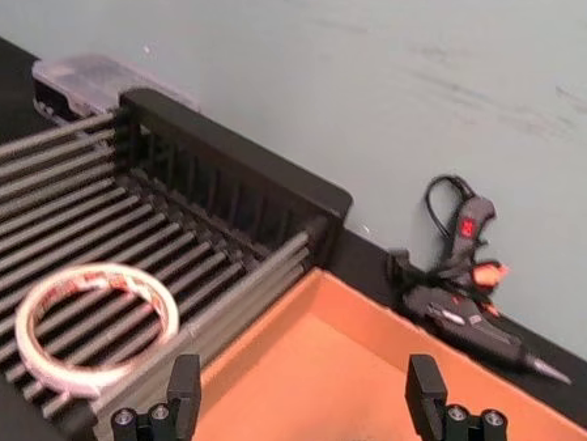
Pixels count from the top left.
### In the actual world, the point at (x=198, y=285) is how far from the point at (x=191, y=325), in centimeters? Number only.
12.7

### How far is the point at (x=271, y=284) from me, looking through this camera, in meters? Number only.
0.313

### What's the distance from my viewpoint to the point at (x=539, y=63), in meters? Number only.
0.334

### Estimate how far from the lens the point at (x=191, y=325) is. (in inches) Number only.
9.9

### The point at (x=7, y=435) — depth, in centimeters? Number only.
18.2

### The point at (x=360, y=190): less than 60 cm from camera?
Yep

